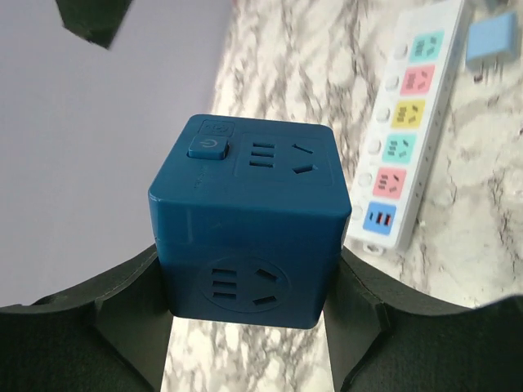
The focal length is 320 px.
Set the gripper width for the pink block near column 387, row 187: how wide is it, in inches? I'd put it at 1.2 in.
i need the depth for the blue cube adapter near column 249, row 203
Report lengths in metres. Its depth is about 0.089 m.
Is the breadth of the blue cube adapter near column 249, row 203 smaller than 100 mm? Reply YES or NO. YES
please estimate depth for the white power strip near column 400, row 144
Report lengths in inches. Close to 14.5 in.
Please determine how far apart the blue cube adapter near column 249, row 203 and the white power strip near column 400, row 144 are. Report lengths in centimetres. 33.0 cm
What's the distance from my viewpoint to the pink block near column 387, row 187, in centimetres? Looks like 36.8 cm.
